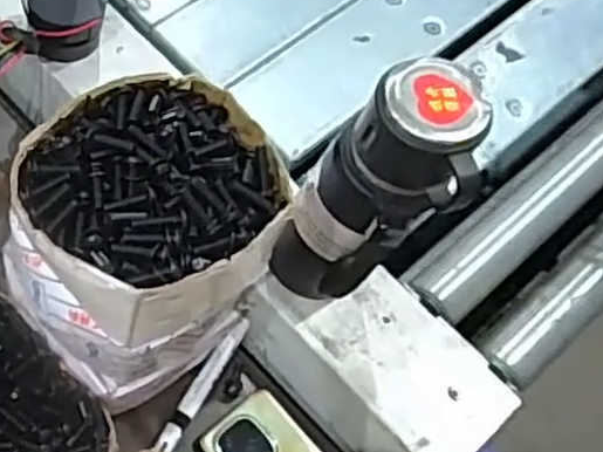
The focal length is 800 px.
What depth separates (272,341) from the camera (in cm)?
71.5

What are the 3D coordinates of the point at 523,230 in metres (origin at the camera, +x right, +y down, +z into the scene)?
(0.180, 0.002, 0.787)

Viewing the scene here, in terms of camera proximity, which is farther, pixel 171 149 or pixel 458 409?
pixel 458 409

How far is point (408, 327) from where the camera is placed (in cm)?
70.8

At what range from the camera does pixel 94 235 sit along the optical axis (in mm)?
460

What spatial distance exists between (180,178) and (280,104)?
310 mm

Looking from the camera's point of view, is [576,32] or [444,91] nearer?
[444,91]

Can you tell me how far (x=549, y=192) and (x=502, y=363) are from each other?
177 millimetres

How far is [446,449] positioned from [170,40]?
1.407ft

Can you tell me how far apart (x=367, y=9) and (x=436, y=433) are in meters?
0.42

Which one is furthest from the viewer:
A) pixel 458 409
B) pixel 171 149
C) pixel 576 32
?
pixel 576 32

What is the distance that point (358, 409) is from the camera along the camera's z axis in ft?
2.22

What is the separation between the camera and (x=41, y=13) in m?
0.67

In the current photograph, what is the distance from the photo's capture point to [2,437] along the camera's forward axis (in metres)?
0.55

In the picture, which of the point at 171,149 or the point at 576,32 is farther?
the point at 576,32

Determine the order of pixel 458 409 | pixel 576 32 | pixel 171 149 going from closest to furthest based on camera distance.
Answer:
1. pixel 171 149
2. pixel 458 409
3. pixel 576 32

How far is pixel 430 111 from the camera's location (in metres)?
0.50

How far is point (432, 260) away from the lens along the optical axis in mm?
768

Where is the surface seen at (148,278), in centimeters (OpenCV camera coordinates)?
(-8.7, 3.0, 45.1)

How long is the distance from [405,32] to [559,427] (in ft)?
2.93

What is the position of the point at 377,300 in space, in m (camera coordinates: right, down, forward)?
(0.055, 0.061, 0.711)

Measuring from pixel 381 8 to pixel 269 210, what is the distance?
0.43 meters

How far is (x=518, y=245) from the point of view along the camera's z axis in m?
0.78
